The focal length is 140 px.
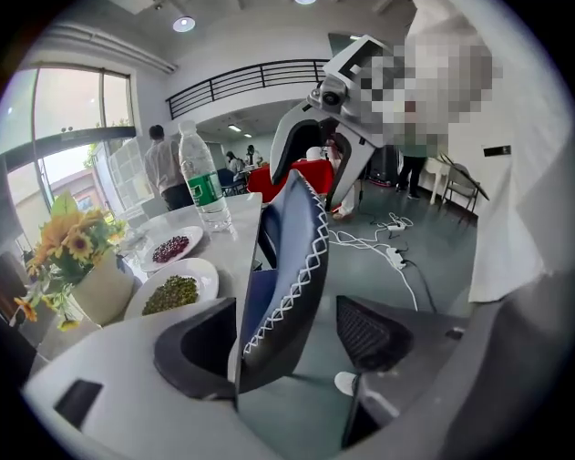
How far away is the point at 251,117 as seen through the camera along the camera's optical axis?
364.0 cm

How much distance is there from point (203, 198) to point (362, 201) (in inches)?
90.75

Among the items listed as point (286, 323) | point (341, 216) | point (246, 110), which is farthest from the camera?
point (246, 110)

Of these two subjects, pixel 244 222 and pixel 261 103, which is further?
pixel 261 103

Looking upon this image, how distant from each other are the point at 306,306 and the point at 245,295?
8.6 centimetres

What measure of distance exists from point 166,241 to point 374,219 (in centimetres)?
190.0

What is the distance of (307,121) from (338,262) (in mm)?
1154

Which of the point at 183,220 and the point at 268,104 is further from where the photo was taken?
the point at 268,104

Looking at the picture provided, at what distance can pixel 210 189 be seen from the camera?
243 millimetres

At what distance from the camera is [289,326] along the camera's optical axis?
0.086 meters

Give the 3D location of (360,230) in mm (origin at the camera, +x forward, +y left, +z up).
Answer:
(1446, -823, -1)

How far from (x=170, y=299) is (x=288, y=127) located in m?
0.261

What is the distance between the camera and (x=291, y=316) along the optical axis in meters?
0.086

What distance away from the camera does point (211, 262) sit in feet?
0.659

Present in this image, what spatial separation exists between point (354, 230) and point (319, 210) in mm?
1531

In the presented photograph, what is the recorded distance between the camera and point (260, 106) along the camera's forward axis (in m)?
2.962

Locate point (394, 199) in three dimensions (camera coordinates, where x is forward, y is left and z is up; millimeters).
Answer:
(1953, -1801, 507)

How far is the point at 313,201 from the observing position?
0.116 m

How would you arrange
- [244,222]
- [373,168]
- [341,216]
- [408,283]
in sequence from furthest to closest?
[373,168]
[341,216]
[408,283]
[244,222]

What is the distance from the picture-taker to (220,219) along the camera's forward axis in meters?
0.280

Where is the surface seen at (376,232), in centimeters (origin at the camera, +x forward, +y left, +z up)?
(135.7, -98.1, -3.1)

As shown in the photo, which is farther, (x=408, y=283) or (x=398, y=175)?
(x=398, y=175)

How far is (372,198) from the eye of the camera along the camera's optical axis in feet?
6.940
